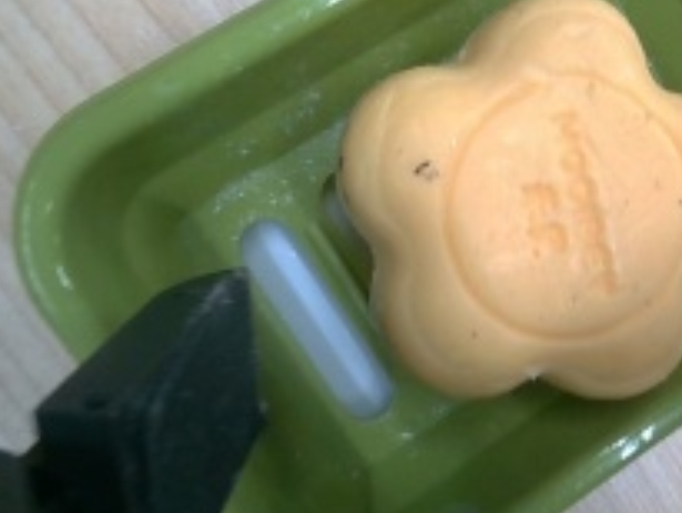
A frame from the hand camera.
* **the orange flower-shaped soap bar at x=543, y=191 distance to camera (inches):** 4.0
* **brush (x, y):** can't see any brush
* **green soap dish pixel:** x=98, y=224
